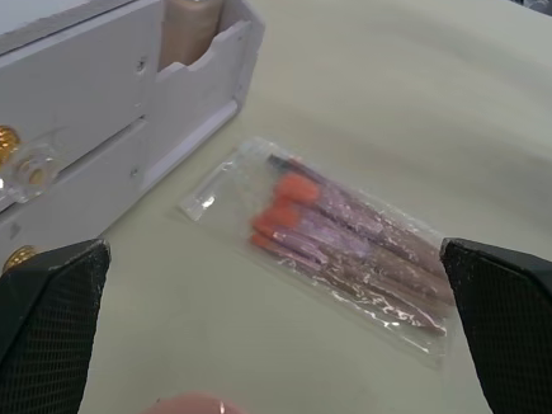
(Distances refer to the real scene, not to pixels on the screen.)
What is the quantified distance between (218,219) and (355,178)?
9.6 cm

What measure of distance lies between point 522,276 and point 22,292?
2.92 inches

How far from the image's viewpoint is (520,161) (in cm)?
37.1

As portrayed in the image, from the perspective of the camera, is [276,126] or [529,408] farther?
[276,126]

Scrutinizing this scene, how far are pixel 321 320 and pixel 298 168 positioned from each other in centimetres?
10.6

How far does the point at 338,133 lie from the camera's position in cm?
34.1

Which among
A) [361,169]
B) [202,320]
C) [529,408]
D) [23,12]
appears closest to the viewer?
[529,408]

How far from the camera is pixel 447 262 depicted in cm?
10.3

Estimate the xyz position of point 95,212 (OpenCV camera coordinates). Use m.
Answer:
(-0.077, 0.002, 0.208)

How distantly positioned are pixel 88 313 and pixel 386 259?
0.200m

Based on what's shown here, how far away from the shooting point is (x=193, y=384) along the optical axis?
18.9 cm

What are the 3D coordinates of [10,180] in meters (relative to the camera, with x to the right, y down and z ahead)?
(-0.079, -0.008, 0.142)

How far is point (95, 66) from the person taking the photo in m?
0.159

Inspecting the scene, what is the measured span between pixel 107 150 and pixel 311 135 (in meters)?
0.170

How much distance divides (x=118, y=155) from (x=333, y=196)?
0.436ft

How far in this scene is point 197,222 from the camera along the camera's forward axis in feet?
0.829

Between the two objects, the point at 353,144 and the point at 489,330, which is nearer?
the point at 489,330

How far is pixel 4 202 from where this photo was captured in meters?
0.143

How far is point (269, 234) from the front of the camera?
0.849ft

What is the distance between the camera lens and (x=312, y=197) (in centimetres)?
28.6

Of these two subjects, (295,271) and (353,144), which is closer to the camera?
(295,271)

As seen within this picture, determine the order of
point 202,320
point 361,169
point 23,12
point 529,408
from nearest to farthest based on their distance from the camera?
point 529,408 < point 23,12 < point 202,320 < point 361,169

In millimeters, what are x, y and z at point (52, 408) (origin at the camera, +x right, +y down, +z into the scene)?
(-32, 29, 68)
